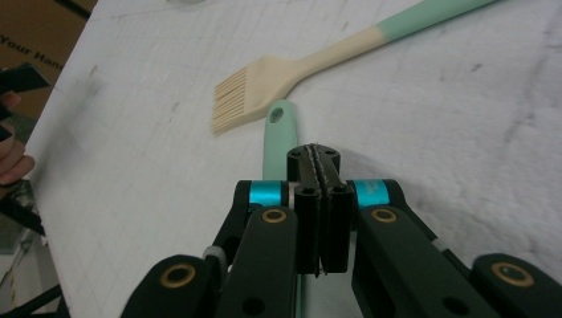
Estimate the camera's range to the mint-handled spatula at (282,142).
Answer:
Somewhere near 11.2 cm.
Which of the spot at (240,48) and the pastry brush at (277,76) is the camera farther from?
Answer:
That would be the spot at (240,48).
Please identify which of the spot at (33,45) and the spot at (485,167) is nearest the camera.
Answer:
Pretty sure it's the spot at (485,167).
